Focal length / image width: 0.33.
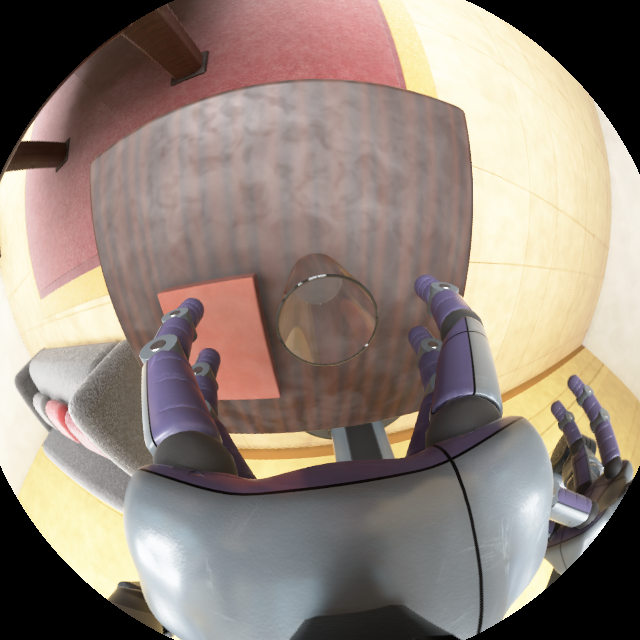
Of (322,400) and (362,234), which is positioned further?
(322,400)

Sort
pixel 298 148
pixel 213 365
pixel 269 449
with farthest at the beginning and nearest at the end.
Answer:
1. pixel 269 449
2. pixel 298 148
3. pixel 213 365

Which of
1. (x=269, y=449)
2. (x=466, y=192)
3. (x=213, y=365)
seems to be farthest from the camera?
(x=269, y=449)

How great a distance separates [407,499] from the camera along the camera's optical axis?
2.0cm

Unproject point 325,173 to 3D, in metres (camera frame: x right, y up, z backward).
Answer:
(0.006, 0.153, -0.184)

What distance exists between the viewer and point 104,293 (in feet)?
2.381

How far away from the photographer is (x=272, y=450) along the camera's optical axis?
4.577ft

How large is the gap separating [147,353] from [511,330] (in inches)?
72.85

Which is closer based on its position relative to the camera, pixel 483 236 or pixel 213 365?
pixel 213 365

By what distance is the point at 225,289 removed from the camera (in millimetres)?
211

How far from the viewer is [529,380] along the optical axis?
1.546 meters

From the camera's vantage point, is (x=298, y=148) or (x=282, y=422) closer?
(x=298, y=148)

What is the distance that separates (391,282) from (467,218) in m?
0.146

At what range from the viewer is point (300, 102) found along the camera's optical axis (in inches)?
5.52

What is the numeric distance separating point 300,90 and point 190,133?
0.131 m

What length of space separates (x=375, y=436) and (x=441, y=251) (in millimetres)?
792

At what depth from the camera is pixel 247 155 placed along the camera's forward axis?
0.166m

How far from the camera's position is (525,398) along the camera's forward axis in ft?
4.490

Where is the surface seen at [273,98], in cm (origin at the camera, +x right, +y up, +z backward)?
(-5.0, 23.9, -13.4)

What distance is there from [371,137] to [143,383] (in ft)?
0.902

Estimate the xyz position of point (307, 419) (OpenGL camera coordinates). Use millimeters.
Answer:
(-23, -180, -354)

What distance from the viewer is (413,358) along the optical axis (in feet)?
1.017

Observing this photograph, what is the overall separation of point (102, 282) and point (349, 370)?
1310mm
